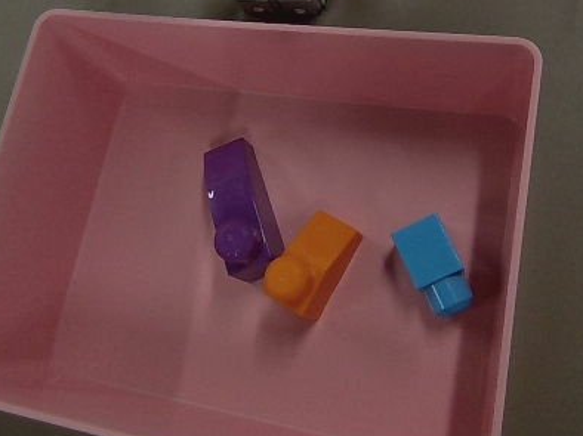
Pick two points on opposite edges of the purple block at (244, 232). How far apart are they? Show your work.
True size ≈ 9.6 cm
Edge pixels: (217, 146), (259, 279)
Size in the image = √((259 - 217)² + (279 - 146)²) = 139 px
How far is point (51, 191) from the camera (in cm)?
47.0
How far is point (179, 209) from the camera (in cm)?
49.3
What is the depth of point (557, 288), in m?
0.42
